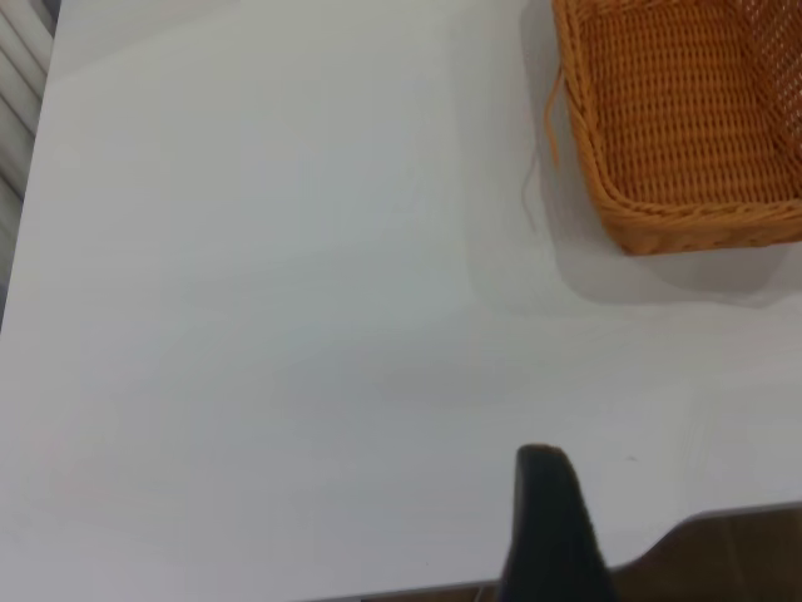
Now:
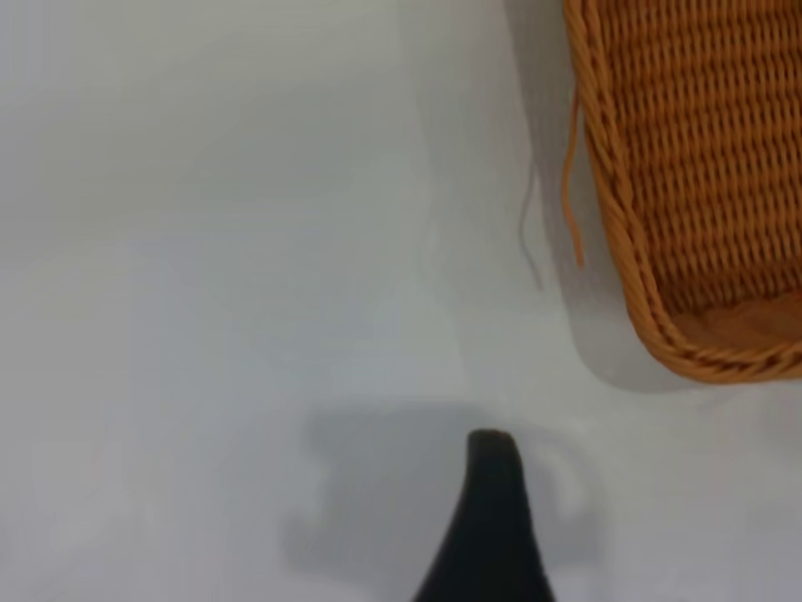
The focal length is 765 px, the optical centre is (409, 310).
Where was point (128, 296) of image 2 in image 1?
[218, 203]
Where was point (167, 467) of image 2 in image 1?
[225, 320]
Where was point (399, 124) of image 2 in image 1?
[435, 108]
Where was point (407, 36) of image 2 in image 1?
[448, 56]
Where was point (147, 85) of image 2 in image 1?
[258, 74]
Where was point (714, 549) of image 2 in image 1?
[658, 417]
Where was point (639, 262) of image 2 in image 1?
[596, 158]
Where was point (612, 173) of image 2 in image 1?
[581, 106]
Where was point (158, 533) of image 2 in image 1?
[209, 367]
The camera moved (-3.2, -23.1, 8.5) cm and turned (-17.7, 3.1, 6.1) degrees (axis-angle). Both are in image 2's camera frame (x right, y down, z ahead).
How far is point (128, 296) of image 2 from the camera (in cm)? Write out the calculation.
Same point in image 1: (218, 203)
Lens distortion: small
Without the rotation = (218, 203) rotated by (17.7, -3.1, -6.1) degrees = (128, -34)
Parallax in y = -34 - 296 = -330 px
Pixels from centre = -34 - 310 = -344 px
Depth = (focal length · move down - pixels from centre · move ahead) / parallax = (765 · (-23.1) - (-344) · 8.5) / (-330) = (-17671.5 - (-2924)) / (-330) = -14747.5 / (-330) = 44.7 cm
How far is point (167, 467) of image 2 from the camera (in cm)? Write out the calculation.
Same point in image 1: (225, 320)
Lens distortion: small
Without the rotation = (225, 320) rotated by (17.7, -3.1, -6.1) degrees = (161, 99)
Parallax in y = 99 - 467 = -368 px
Pixels from centre = 99 - 310 = -211 px
Depth = (focal length · move down - pixels from centre · move ahead) / parallax = (765 · (-23.1) - (-211) · 8.5) / (-368) = (-17671.5 - (-1793.5)) / (-368) = -15878 / (-368) = 43.1 cm
